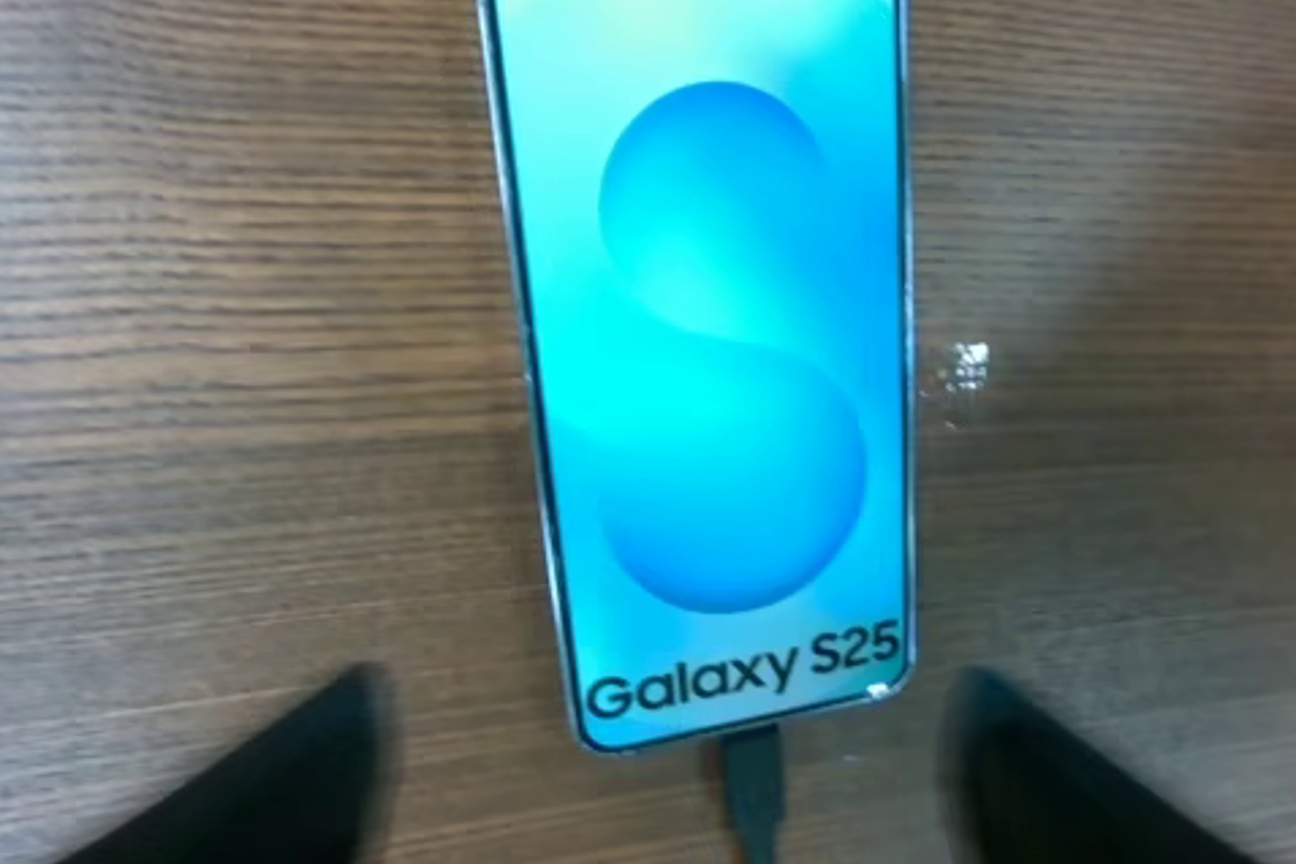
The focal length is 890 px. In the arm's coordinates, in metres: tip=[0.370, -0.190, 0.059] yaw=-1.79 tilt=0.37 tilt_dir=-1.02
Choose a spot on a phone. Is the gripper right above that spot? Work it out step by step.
Phone: pixel (699, 33)
Spot straight below the gripper: (583, 519)
Offset right in the image ≈ 0.019 m
Offset up in the image ≈ 0.081 m
Image right, in the arm's axes = (cos(yaw), sin(yaw)) = (cos(-1.79), sin(-1.79)) = (-0.217, -0.976)
Image up, in the arm's axes = (-sin(yaw), cos(yaw)) = (0.976, -0.217)
Move = offset right * image right + offset up * image up = 0.019 * (-0.217, -0.976) + 0.081 * (0.976, -0.217) = (0.075, -0.036) m
Goal = tip + move = (0.370, -0.190) + (0.075, -0.036) = (0.445, -0.226) m
Length of the move = sqrt(0.075^2 + (-0.036)^2) = 0.083 m
Lined up (within 0.02 m)? 0.083 >= 0.02, so no
